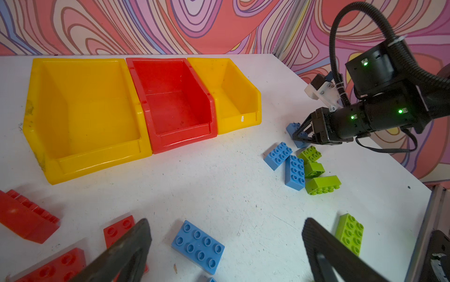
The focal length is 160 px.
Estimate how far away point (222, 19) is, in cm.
55.2
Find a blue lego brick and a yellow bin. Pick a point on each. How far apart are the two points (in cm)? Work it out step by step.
Blue lego brick: pixel (194, 244), depth ≈ 20.4 cm
Yellow bin: pixel (85, 127), depth ≈ 27.5 cm
Offset in the image plane ≈ 25.2 cm
Depth offset = 27.5 - 20.4 = 7.1 cm
Total distance = √(offset in the image plane² + depth offset²) = √(25.2² + 7.1²) = 26.2 cm
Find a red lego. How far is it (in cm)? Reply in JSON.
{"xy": [44, 223], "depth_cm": 17.3}
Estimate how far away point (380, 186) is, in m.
0.397
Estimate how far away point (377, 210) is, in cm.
34.8
